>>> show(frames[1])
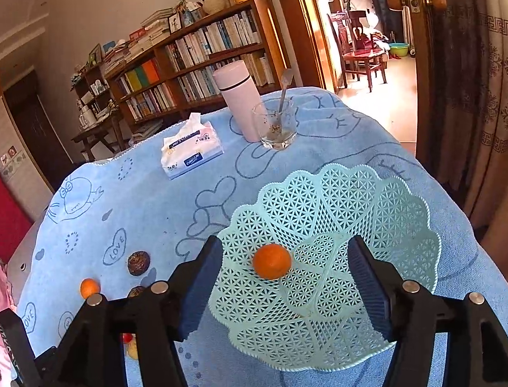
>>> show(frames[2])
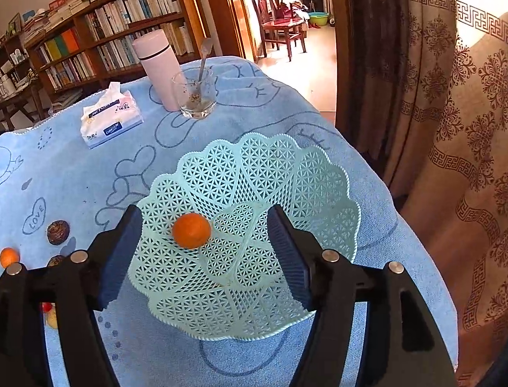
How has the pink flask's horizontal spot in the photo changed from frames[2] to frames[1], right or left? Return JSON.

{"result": "right"}

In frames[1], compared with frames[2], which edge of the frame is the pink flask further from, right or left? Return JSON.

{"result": "left"}

